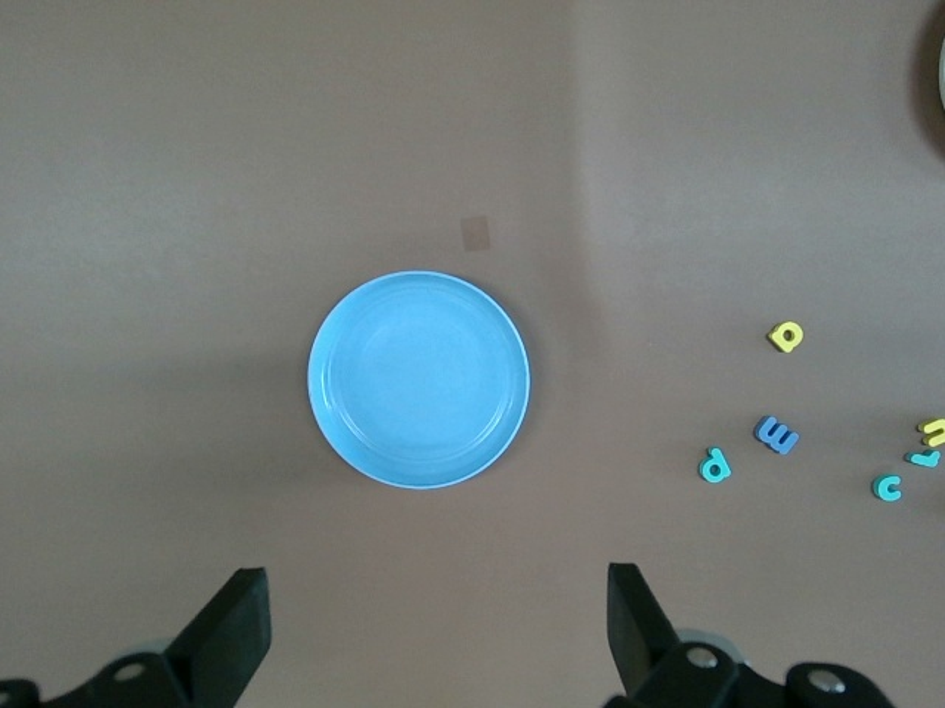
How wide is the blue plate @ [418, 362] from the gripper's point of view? 19.7 cm
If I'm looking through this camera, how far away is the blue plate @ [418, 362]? 53.0 cm
